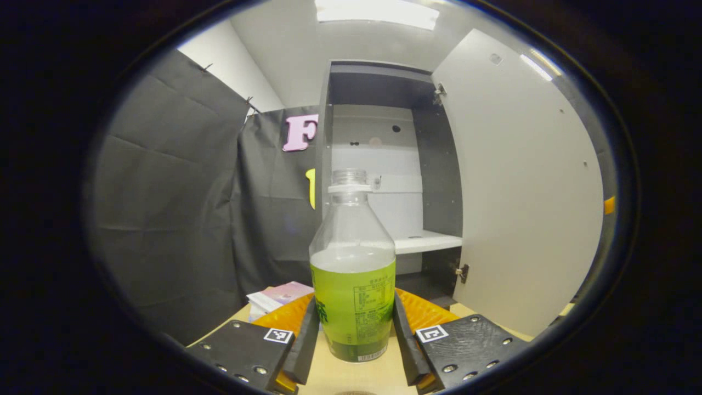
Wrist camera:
i need the depth for point (307, 215)
1. 332 millimetres 2. 1758 millimetres 3. 579 millimetres 4. 1009 millimetres
Answer: 4.
I'd like the distance from the camera to point (397, 311).
1. 58 millimetres 2. 101 millimetres 3. 33 millimetres 4. 178 millimetres
Answer: 2.
Which of point (281, 128) or point (215, 284) is the shorter distance from the camera?
1. point (215, 284) 2. point (281, 128)
Answer: 1.
distance from camera to point (356, 233)?
1. 114 millimetres 2. 64 millimetres
Answer: 1.
Point (245, 167) is how far from the camera?
1. 1834 millimetres 2. 1036 millimetres
Answer: 2.
What depth would a depth sensor at the camera report for point (240, 257)?
1. 903 millimetres 2. 612 millimetres 3. 1334 millimetres
Answer: 1.
Checking: how far is point (245, 167) from point (356, 233)?
1. 2155 millimetres 2. 1209 millimetres 3. 3842 millimetres 4. 6849 millimetres
Answer: 2.
Distance from point (240, 257) to point (397, 311)?
1. 1954 millimetres 2. 1137 millimetres 3. 662 millimetres 4. 385 millimetres
Answer: 2.
